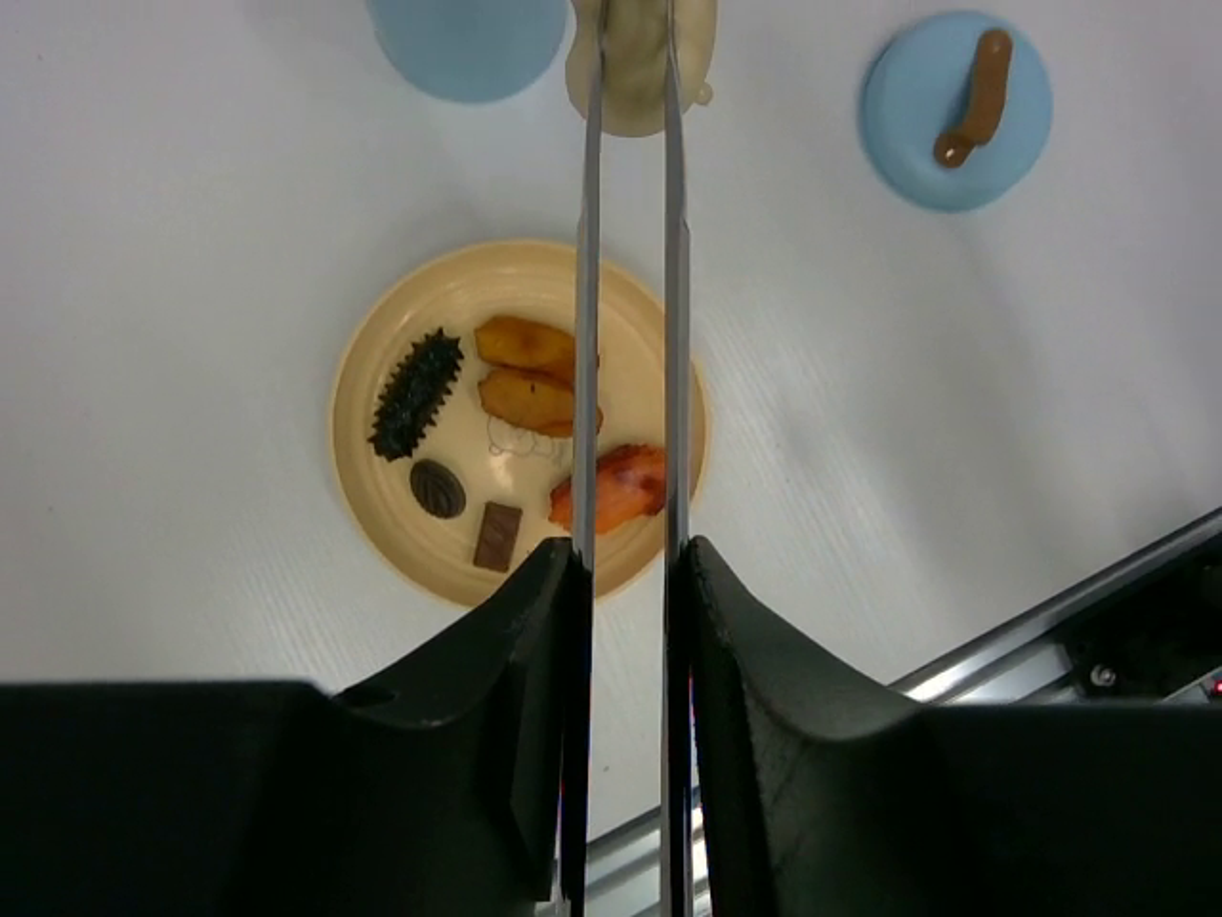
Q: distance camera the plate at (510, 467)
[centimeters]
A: I'd estimate 41.4 cm.
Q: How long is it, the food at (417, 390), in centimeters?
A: I'd guess 7.3 cm.
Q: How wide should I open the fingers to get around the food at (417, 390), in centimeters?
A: About 3.0 cm.
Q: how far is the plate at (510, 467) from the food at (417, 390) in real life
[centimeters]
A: Best guess: 6.6 cm.
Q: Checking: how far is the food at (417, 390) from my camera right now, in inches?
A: That's 15.3 in.
